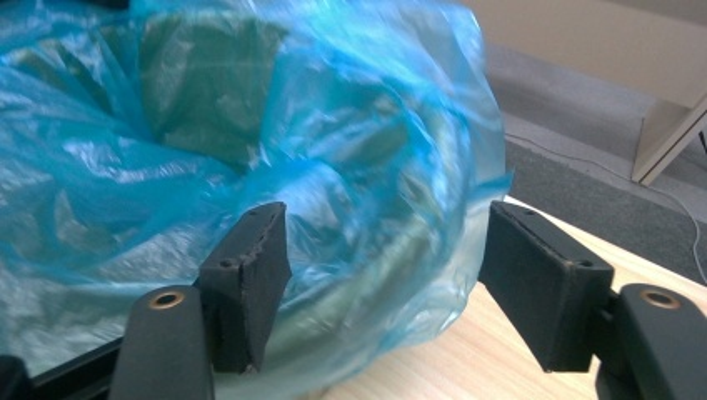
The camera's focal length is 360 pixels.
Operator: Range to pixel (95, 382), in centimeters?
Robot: Roughly 6.1 cm from the viewpoint.
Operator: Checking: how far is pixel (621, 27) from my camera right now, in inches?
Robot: Somewhere near 45.3 in.
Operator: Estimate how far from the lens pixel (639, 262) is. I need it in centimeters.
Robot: Somewhere near 36.5 cm.
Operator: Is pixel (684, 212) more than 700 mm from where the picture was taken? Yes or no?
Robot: yes
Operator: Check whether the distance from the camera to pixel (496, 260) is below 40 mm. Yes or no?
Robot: no
